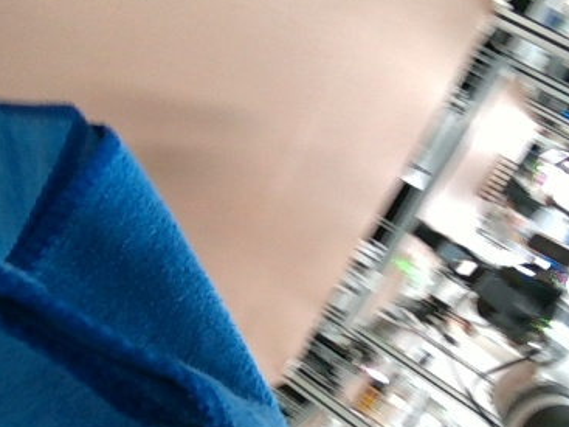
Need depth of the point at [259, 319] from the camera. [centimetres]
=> 130.0
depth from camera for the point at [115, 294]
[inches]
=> 8.2
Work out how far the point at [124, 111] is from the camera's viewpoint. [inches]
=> 23.2
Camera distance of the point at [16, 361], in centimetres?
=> 21.8
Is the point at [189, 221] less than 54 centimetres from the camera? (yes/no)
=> no
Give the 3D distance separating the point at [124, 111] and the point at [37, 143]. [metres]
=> 0.364
